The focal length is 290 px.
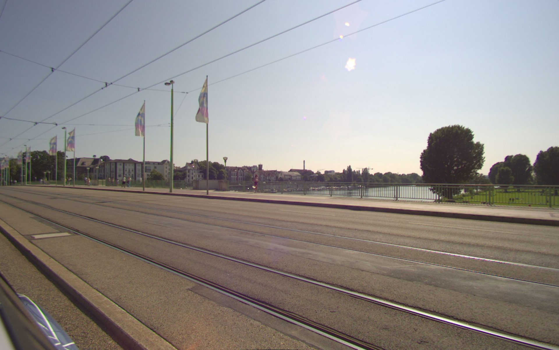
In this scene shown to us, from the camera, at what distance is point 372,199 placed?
63.4 ft

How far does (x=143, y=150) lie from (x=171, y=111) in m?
6.75

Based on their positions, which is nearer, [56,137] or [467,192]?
[467,192]

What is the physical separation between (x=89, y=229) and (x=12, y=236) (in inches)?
61.5

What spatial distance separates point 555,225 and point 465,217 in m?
2.65

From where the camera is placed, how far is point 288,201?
18.1 metres

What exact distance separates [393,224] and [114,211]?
36.4 feet

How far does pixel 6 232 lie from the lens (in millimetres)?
7413

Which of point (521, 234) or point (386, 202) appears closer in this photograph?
point (521, 234)

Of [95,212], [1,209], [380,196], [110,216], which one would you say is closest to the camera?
[110,216]

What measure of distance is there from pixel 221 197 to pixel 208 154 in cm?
409

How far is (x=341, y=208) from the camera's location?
15559 millimetres

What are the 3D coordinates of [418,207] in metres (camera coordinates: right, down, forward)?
(7.15, 1.61, 14.50)

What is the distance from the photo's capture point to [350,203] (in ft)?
53.8

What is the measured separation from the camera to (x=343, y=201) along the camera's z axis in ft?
59.4

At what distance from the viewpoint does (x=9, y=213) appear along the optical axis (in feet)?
37.8

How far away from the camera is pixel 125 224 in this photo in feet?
28.8

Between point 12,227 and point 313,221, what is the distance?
357 inches

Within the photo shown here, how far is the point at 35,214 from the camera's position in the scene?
11514mm

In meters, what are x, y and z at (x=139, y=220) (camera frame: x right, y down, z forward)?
(-4.42, 1.48, 9.44)

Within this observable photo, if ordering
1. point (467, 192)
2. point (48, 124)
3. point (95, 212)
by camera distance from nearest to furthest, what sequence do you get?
point (95, 212), point (467, 192), point (48, 124)

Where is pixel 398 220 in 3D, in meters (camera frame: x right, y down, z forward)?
(4.59, 1.69, 10.81)

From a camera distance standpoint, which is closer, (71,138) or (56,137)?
(71,138)
